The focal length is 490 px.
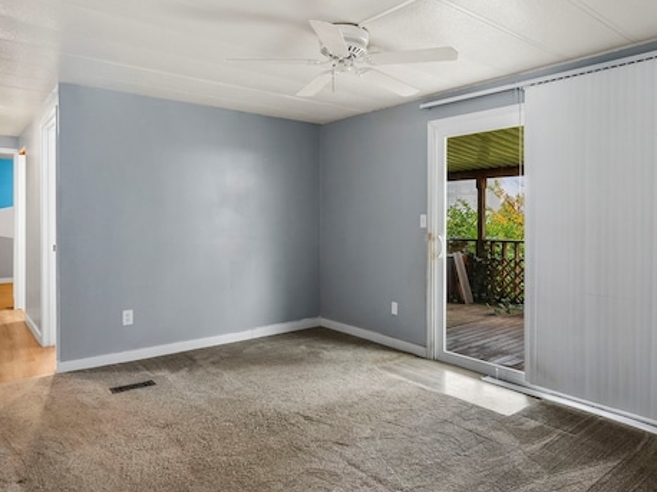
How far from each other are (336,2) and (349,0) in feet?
0.20

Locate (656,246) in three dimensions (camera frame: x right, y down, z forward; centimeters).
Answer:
(185, 0, 264)

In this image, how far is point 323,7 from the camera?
2.28 metres

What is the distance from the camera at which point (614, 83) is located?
9.11ft

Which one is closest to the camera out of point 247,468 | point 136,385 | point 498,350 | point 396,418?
point 247,468

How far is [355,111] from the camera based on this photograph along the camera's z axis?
459 centimetres

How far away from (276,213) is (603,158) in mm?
3054

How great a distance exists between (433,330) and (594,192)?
1.77 meters

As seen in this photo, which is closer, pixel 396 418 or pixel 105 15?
pixel 105 15

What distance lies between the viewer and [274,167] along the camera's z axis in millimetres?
4932

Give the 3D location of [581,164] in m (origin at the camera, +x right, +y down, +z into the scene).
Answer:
(1.60, -0.52, 2.96)

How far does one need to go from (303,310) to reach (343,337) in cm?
61

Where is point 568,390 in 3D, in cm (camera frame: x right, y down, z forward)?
(157, 94, 310)

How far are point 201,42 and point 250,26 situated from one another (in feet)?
1.35

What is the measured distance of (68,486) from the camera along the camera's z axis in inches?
89.9

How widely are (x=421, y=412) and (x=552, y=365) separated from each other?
3.15 ft

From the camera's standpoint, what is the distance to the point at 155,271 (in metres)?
4.29

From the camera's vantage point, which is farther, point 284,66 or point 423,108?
point 423,108

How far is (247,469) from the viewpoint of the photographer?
2405 millimetres

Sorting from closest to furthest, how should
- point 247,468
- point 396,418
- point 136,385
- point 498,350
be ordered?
point 247,468 → point 396,418 → point 136,385 → point 498,350

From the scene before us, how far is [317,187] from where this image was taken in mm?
5283

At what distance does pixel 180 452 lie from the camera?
259cm
